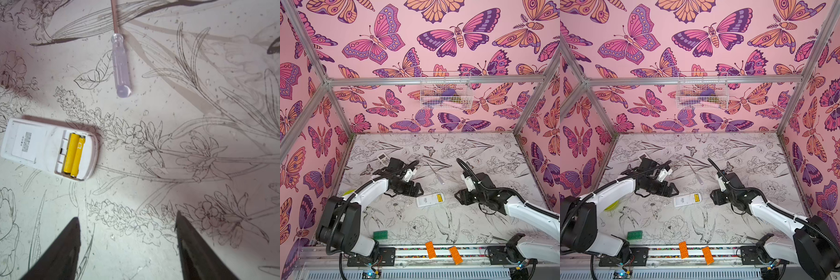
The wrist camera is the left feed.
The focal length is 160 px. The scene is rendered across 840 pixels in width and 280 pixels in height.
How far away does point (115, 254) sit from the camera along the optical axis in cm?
16.7

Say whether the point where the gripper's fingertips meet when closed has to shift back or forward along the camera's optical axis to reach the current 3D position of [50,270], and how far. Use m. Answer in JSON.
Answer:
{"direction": "back", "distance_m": 0.036}

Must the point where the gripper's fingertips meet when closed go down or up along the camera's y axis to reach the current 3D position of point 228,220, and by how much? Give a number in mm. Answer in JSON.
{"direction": "down", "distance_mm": 18}

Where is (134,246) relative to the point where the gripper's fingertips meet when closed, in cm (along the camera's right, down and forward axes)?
(0.2, 5.4, 6.9)

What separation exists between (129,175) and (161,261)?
82mm

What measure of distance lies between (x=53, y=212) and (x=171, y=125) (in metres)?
0.175

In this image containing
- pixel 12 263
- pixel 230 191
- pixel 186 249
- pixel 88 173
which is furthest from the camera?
pixel 12 263

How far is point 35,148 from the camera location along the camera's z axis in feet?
0.626

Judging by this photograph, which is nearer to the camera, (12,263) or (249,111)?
(249,111)

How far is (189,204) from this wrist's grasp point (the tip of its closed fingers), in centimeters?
8.3

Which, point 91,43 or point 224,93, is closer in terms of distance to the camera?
point 224,93

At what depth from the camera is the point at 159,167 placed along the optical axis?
0.168 m

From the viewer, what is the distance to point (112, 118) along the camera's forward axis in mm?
188

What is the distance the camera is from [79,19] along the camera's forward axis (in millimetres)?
223

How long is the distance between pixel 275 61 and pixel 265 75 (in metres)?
0.015

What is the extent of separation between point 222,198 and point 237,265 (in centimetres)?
5.1

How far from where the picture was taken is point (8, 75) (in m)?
0.245

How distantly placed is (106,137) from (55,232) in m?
0.125

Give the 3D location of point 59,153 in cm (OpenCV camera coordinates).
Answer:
(-9.6, 1.4, 17.9)

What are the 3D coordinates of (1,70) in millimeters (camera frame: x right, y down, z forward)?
(-241, -113, 252)

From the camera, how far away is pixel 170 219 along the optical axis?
0.159m

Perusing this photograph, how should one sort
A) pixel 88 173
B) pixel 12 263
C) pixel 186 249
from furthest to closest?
1. pixel 12 263
2. pixel 88 173
3. pixel 186 249

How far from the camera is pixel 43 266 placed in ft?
0.196

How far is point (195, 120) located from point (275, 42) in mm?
99

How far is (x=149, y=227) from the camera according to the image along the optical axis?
0.533ft

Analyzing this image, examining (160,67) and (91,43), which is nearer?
(160,67)

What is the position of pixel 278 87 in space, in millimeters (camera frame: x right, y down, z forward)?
(124, -45, 153)
